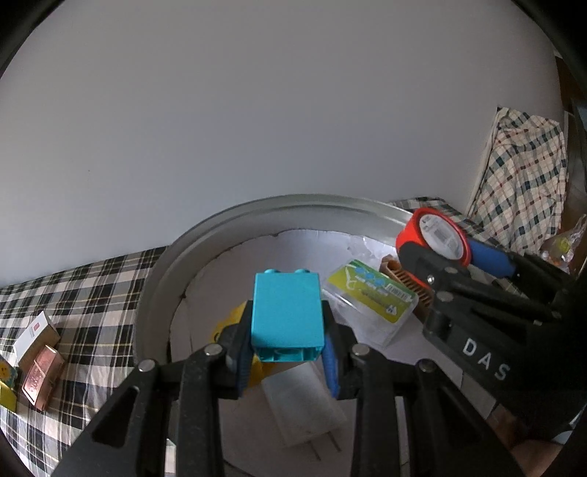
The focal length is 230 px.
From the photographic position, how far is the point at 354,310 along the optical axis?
0.16 metres

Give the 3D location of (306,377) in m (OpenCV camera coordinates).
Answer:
(0.012, 0.076, 0.120)

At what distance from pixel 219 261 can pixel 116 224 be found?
0.584 ft

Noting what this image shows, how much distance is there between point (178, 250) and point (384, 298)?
173 millimetres

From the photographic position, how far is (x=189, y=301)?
7.35 inches

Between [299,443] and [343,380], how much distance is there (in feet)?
0.21

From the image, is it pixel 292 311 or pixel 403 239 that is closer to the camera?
pixel 292 311

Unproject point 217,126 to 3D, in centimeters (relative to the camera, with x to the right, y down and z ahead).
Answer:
(-8.4, -14.9, 23.1)

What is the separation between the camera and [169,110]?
0.20 metres

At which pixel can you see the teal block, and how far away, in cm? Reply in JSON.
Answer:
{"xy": [286, 312], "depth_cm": 9.6}

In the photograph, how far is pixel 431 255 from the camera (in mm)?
105

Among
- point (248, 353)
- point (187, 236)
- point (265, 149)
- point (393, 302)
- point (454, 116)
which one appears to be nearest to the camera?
point (248, 353)

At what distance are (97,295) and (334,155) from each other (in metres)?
0.37

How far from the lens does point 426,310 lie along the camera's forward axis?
163 mm

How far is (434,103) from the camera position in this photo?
0.28 meters

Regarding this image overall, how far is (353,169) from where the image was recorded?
0.32 meters

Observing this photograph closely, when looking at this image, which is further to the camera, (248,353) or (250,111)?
(250,111)

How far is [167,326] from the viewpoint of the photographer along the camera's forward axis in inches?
5.84
